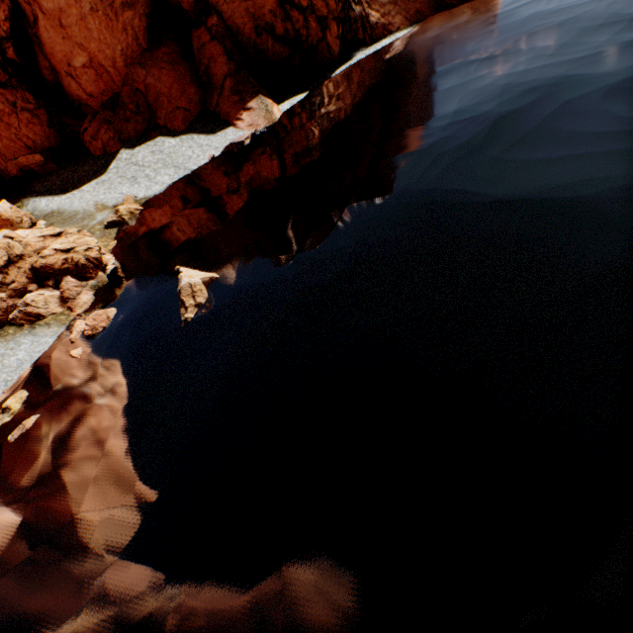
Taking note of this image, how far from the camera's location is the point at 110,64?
2773 cm

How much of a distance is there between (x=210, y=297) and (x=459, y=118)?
47.1 ft

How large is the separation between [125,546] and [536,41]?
94.6 ft

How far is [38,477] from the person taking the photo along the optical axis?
9.75 m

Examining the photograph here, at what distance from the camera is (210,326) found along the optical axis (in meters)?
11.6

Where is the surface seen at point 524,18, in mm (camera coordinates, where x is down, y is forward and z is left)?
(-19609, 20812, -13691)

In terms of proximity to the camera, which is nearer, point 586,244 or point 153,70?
point 586,244

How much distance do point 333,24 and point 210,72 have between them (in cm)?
1145

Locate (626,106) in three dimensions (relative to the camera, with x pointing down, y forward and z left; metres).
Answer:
(-7.63, 11.49, -11.26)

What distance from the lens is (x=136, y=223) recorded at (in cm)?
2108

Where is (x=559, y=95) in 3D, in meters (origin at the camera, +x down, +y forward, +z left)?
(-9.40, 13.46, -10.33)

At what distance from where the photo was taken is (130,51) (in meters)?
27.5

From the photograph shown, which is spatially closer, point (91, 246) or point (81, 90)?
point (91, 246)

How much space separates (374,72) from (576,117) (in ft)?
57.9

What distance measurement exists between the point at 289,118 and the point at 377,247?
18958mm

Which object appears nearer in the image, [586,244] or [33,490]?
[586,244]

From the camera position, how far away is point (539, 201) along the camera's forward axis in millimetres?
9938

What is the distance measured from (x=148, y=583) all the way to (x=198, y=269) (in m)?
11.2

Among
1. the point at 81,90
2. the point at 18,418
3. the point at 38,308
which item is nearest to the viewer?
the point at 18,418

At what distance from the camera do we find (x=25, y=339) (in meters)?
15.0

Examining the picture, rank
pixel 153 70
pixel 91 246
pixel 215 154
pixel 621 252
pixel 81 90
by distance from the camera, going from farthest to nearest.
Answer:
pixel 81 90, pixel 153 70, pixel 215 154, pixel 91 246, pixel 621 252

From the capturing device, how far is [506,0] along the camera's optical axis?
2475 cm

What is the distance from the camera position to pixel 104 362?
12367 millimetres
